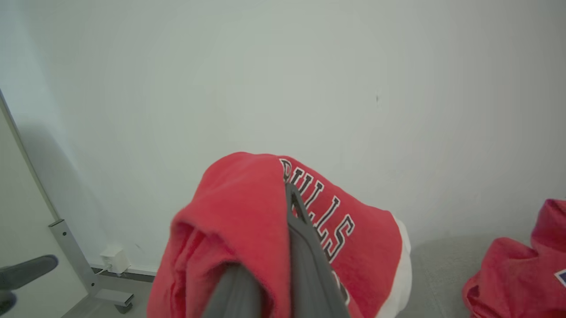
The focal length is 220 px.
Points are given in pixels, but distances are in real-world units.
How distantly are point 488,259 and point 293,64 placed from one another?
18.62 inches

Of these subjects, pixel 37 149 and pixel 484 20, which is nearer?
pixel 484 20

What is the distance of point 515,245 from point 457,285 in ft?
0.307

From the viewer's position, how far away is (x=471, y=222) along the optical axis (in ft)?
1.584

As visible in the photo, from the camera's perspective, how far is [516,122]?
39.2 cm

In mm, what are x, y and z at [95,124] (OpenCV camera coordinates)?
(-603, -172, 684)

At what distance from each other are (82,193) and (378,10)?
3.697 feet

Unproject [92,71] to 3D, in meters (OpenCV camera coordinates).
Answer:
(-0.555, -0.313, 0.614)

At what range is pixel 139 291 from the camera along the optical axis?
85.3 centimetres

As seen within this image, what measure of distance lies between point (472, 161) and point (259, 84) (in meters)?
0.497

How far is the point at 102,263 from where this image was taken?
939 mm

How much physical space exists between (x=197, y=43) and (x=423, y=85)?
1.669ft

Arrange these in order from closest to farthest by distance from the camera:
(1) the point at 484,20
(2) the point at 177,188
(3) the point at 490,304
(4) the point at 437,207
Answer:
1. (3) the point at 490,304
2. (1) the point at 484,20
3. (4) the point at 437,207
4. (2) the point at 177,188

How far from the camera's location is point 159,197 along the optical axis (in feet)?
2.357

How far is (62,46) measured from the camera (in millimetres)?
610

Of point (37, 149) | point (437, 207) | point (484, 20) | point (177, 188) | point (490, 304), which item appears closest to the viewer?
point (490, 304)

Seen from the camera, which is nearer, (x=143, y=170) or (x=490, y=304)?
(x=490, y=304)

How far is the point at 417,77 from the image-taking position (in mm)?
415

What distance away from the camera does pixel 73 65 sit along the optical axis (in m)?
0.623

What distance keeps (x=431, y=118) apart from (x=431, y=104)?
27 millimetres

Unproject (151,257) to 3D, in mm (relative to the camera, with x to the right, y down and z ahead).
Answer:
(-517, 325, 851)

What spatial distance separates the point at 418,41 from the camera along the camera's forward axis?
393mm

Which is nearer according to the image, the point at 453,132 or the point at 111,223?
the point at 453,132
